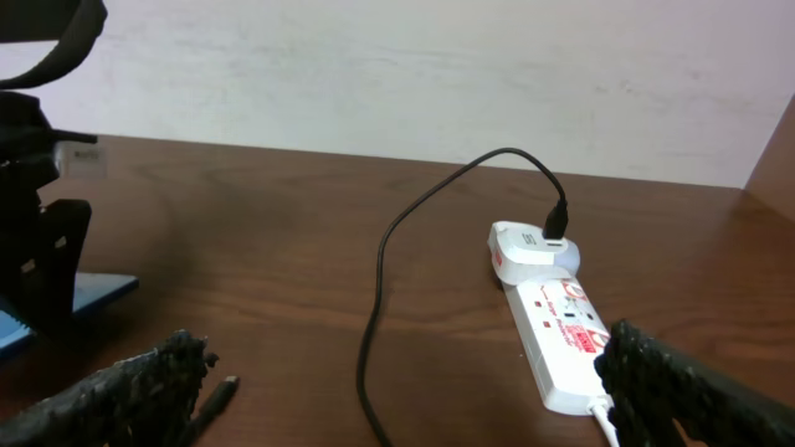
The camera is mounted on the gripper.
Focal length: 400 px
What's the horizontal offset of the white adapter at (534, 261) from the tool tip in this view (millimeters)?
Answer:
Right 118 millimeters
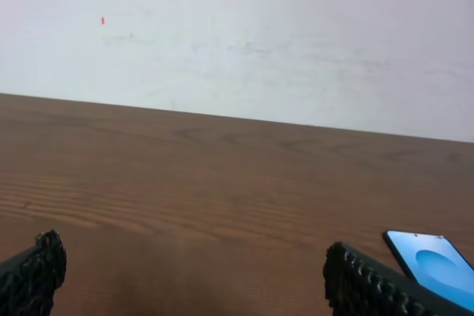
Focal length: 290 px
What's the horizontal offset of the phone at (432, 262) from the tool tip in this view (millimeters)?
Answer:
Right 260 millimeters
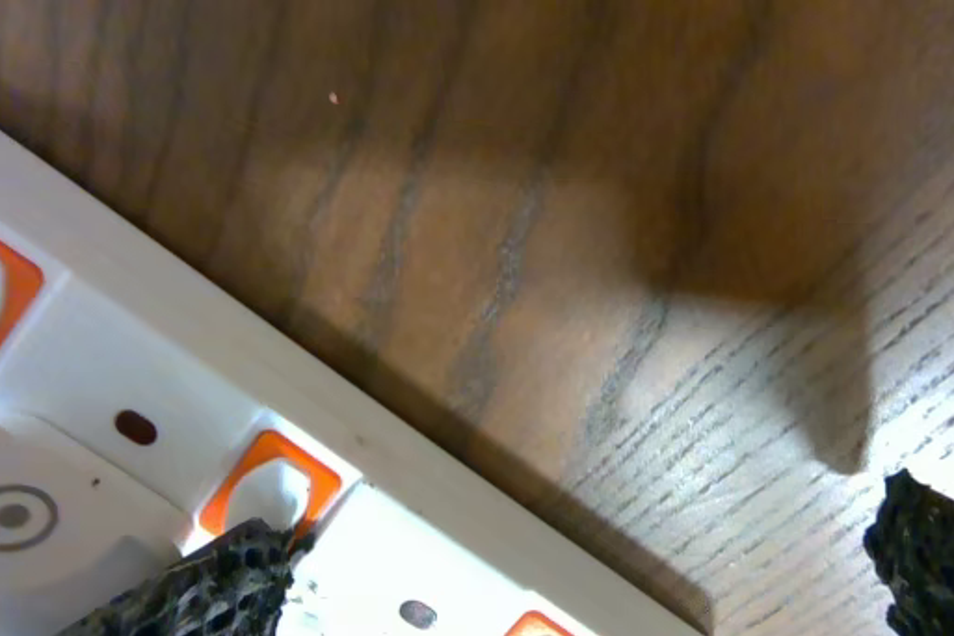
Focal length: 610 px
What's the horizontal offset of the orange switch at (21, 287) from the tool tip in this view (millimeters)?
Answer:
Left 78 millimeters
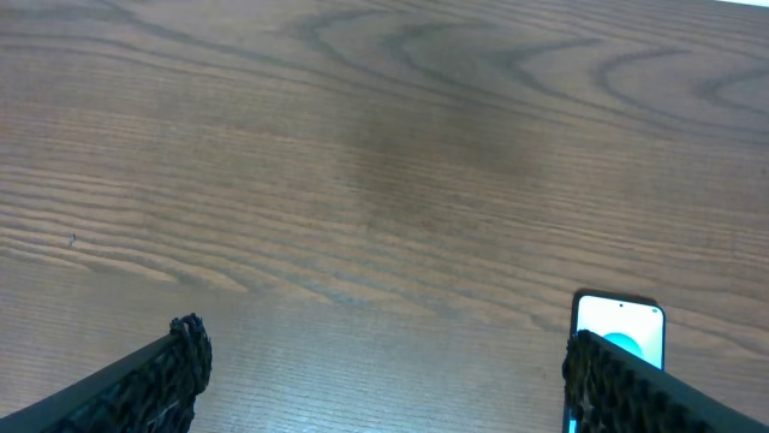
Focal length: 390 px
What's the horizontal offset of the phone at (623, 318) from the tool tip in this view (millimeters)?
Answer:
Right 197 millimeters
